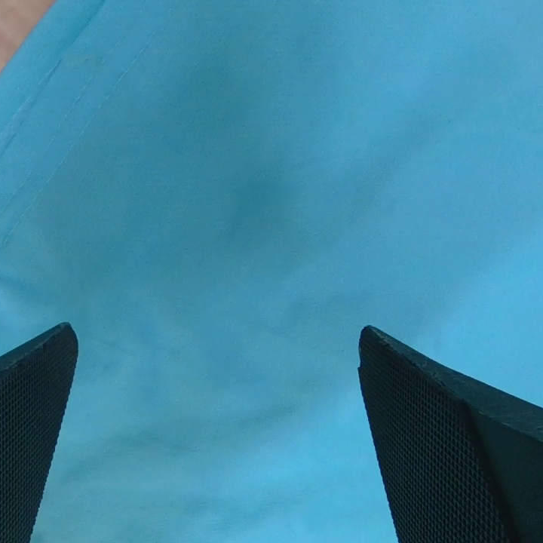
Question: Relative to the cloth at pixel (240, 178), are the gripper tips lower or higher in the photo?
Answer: lower

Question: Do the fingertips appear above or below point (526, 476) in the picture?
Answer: above

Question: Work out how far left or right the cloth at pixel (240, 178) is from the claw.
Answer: 0.8 centimeters right

